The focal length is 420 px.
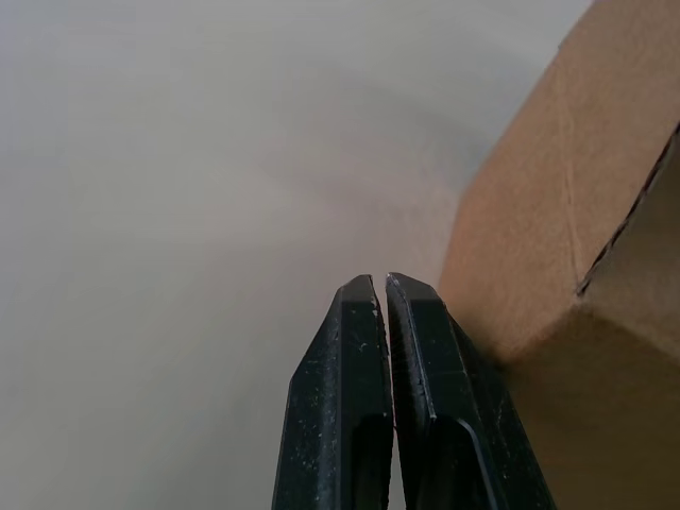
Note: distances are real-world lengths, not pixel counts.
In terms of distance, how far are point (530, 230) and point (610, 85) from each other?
0.03 meters

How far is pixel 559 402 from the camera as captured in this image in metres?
0.07

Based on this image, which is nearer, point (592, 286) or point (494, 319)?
point (592, 286)

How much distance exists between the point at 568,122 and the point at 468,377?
0.195 ft

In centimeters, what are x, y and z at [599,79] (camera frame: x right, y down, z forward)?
(5.3, -3.5, 8.4)

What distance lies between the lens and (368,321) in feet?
0.23

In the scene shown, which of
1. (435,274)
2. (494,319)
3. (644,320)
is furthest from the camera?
(435,274)

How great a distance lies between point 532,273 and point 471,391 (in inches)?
0.96

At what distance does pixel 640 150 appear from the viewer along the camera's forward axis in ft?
0.20

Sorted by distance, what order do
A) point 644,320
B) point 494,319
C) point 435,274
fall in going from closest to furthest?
point 644,320
point 494,319
point 435,274

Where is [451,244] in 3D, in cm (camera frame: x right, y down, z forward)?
(3.6, -0.3, 13.4)

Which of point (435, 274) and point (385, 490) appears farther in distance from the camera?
point (435, 274)

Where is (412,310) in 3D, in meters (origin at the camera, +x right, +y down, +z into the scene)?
(0.013, 0.010, 0.073)

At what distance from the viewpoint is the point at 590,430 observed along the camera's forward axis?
0.07 metres

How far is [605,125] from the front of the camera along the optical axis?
0.07 metres

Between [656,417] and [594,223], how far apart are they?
0.03m

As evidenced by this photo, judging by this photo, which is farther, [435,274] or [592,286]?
[435,274]

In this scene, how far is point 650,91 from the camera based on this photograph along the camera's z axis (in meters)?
0.07

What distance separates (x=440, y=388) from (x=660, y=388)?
3.0 centimetres

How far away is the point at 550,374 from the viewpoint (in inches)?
2.47

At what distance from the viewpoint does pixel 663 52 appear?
0.07 m

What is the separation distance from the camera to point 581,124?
0.08 metres

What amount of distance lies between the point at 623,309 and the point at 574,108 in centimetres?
5.2
